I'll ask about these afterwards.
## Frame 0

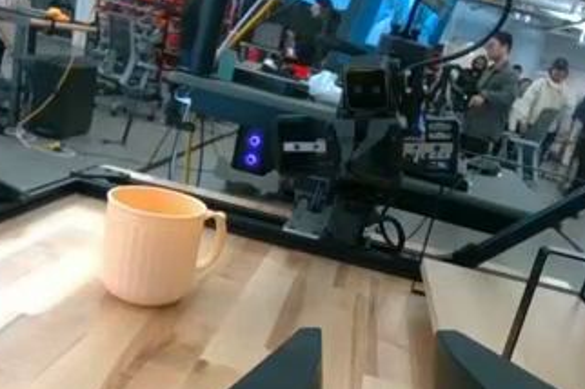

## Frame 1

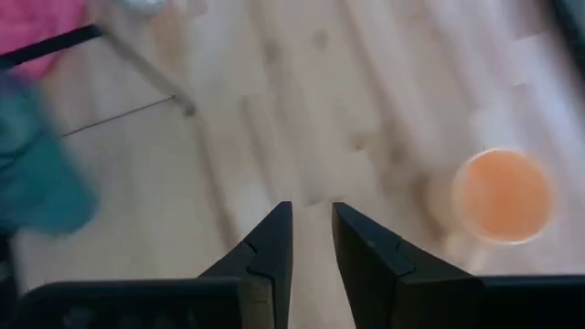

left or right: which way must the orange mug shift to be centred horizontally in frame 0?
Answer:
Right.
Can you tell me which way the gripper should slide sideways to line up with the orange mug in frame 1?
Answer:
Right.
